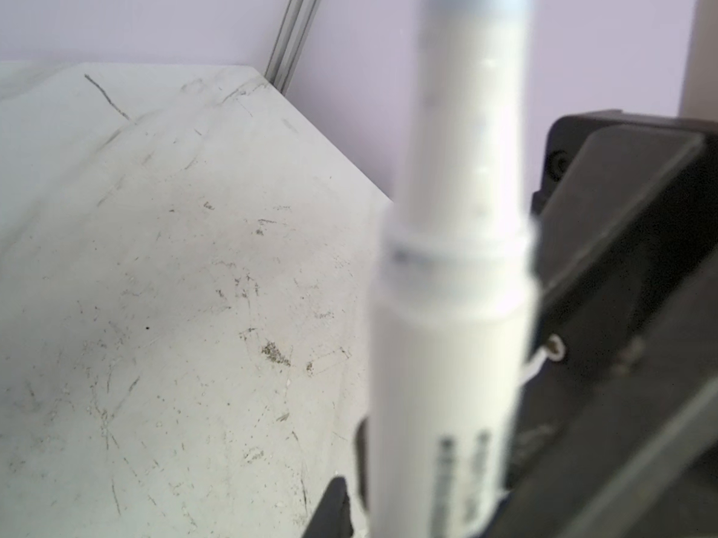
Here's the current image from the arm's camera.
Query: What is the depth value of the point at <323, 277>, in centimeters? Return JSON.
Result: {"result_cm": 45.8}
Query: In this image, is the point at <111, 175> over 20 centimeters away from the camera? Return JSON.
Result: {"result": true}
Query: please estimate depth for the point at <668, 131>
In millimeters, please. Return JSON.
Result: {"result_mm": 75}
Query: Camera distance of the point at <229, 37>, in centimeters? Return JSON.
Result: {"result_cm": 62.3}
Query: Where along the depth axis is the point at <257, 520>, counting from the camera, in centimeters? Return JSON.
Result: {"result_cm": 27.9}
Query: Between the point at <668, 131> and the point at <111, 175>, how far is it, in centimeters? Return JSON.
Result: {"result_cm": 44.1}
